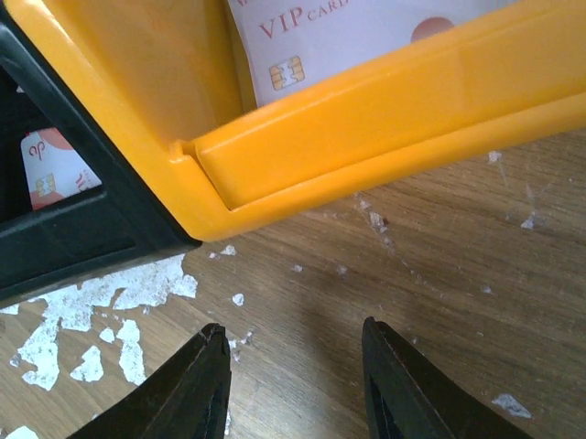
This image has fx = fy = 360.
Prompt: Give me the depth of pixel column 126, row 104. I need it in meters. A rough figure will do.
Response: Roughly 0.08 meters.

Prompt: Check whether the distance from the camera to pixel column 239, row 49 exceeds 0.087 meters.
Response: yep

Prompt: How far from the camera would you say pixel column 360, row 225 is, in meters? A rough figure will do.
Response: Around 0.12 meters.

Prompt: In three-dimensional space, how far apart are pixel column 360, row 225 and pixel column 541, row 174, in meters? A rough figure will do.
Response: ~0.05 meters

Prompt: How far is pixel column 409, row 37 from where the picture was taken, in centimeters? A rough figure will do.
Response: Close to 11 centimeters.

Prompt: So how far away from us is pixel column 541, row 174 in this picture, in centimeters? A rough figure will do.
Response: That's 10 centimeters.

